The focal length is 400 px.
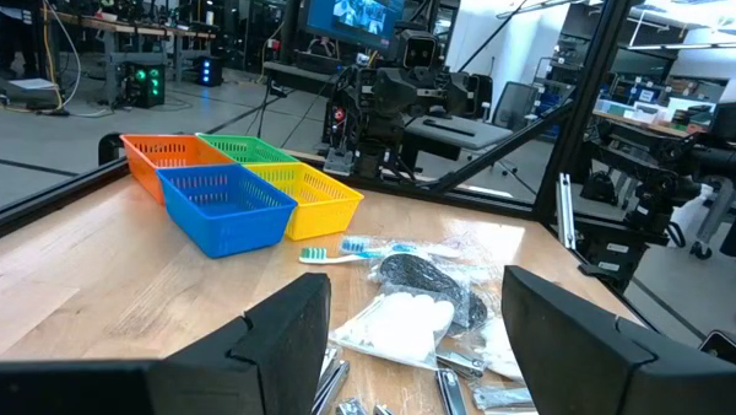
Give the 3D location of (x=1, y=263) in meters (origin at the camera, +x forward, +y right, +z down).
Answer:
(0.367, -0.334, 0.051)

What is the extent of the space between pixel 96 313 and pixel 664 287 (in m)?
3.503

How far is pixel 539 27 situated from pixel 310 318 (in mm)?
4219

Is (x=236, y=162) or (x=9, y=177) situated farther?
(x=9, y=177)

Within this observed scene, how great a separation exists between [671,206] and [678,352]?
934mm

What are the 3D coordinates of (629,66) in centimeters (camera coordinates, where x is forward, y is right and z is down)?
(401.7, 270.9, -145.4)

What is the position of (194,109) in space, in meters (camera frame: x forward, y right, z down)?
(4.758, -2.061, -1.159)

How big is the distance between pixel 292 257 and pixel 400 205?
0.300 metres

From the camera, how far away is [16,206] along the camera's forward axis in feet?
1.417

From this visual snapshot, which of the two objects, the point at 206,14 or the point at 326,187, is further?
the point at 206,14

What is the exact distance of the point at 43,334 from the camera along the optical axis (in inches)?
11.86

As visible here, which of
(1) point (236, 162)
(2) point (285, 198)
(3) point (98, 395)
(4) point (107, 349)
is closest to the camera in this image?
(3) point (98, 395)

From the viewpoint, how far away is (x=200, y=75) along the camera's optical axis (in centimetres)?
460.2

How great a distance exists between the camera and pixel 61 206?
1.576ft

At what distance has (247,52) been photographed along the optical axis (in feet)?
14.830

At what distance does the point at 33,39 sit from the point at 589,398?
5111 mm

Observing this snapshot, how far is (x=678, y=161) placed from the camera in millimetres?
757

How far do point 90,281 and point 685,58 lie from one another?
506.7cm

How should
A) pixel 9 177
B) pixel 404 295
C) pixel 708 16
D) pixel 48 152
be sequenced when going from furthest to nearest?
pixel 708 16 → pixel 48 152 → pixel 9 177 → pixel 404 295

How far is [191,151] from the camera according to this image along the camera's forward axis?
662 millimetres

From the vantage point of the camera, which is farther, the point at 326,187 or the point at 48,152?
the point at 48,152

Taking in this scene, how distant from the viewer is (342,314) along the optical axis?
39.1 cm

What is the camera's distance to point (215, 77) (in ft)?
15.142
